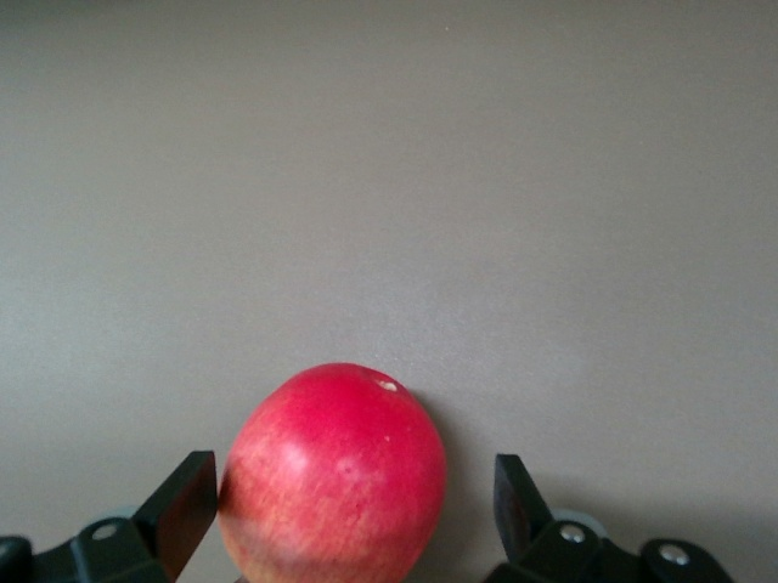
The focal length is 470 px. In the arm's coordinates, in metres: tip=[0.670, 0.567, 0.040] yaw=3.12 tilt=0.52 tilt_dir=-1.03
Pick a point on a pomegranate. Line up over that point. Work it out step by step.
Pomegranate: at (334, 475)
Spot straight below the gripper: (361, 464)
Gap right in the image ~ 0.002 m
Gap up in the image ~ -0.002 m
Image right, in the arm's axes = (cos(yaw), sin(yaw)) = (cos(3.12), sin(3.12)) = (-1.000, 0.022)
Image up, in the arm's axes = (-sin(yaw), cos(yaw)) = (-0.022, -1.000)
Move = gap right * image right + gap up * image up = 0.002 * (-1.000, 0.022) + (-0.002) * (-0.022, -1.000) = (-0.002, 0.002) m
Target = tip + move = (0.670, 0.567) + (-0.002, 0.002) = (0.668, 0.569) m
Length of the move = sqrt((-0.002)**2 + 0.002**2) = 0.003 m
Lined up already (within 0.02 m)? 0.003 < 0.02, so yes
